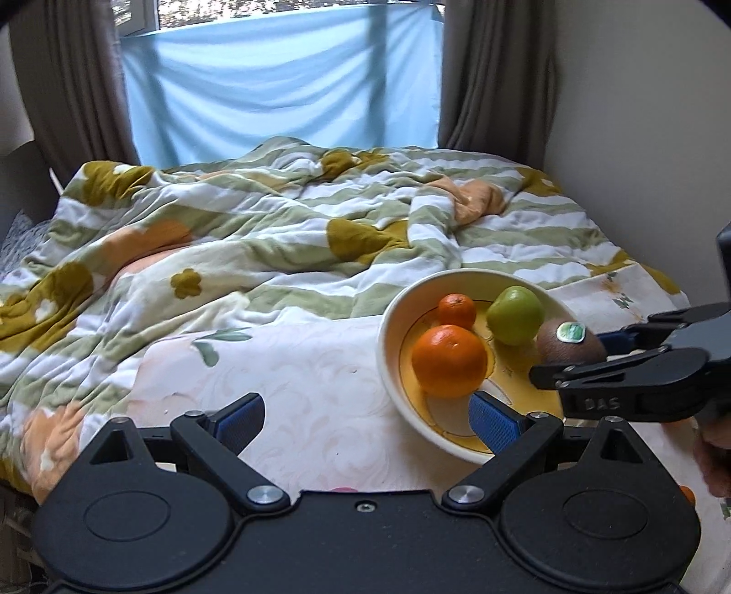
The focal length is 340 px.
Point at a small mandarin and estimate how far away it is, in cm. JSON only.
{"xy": [457, 311], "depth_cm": 28.0}
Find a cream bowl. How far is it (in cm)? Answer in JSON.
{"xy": [392, 315], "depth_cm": 27.3}
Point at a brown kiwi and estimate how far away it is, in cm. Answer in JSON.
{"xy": [569, 348], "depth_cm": 19.2}
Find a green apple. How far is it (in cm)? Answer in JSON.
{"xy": [515, 315], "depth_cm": 26.0}
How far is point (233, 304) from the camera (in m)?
0.574
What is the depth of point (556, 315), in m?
0.283
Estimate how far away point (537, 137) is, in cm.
108.8
